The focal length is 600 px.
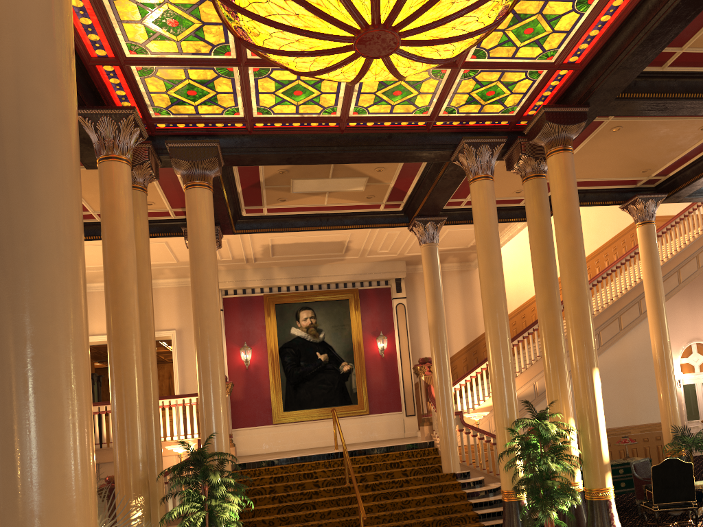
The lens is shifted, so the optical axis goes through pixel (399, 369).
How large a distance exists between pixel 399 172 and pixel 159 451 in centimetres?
590

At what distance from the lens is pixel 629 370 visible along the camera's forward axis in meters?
13.7

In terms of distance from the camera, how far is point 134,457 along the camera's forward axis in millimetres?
6557

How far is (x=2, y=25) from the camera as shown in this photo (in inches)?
84.1

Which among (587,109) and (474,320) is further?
(474,320)

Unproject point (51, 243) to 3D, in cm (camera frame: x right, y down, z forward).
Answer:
(-125, -45, 214)

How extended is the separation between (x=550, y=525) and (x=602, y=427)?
4.59 ft

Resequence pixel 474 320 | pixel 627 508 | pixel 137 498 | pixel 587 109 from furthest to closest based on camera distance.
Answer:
pixel 474 320 > pixel 627 508 > pixel 587 109 > pixel 137 498

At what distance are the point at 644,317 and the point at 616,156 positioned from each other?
4.75 meters

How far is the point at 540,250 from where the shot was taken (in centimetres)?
862

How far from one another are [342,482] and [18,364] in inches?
367

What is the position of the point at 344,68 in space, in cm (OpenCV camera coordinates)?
(-60, -308, 610)

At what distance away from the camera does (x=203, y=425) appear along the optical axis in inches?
297

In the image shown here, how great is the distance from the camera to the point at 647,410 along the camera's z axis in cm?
1372

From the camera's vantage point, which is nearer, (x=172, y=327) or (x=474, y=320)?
(x=172, y=327)

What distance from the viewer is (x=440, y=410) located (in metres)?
11.4

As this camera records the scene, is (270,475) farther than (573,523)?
Yes

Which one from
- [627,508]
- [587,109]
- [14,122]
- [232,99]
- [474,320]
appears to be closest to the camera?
[14,122]

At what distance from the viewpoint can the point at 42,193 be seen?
84.1 inches

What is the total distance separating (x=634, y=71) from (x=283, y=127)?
4.52m

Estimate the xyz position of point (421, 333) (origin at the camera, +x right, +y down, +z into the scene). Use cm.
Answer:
(62, -101, 1680)

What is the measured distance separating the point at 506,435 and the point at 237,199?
625 cm

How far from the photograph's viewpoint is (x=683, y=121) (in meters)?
9.33
